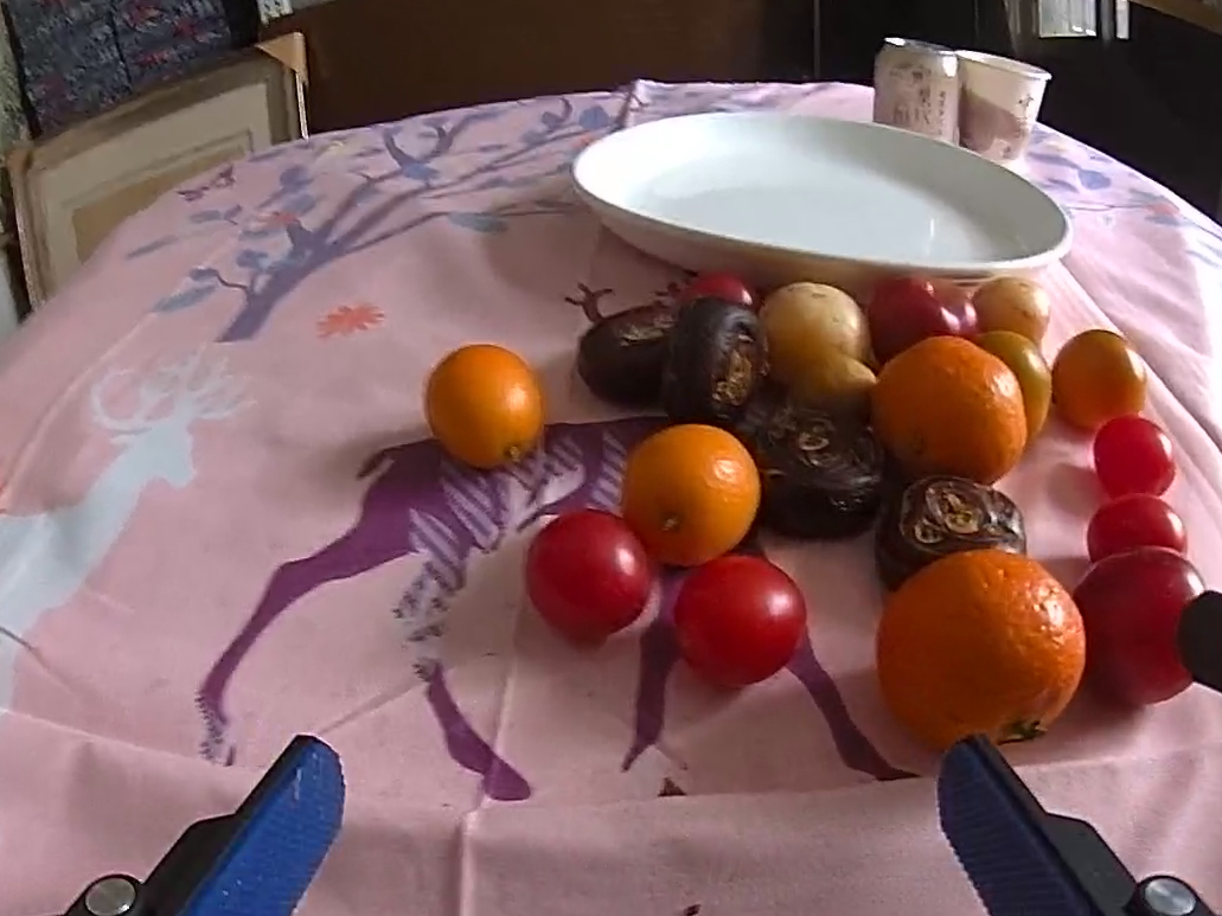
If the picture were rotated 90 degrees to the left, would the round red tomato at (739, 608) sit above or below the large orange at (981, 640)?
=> Below.
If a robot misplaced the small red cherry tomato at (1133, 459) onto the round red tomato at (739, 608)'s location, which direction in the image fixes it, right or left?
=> Right.
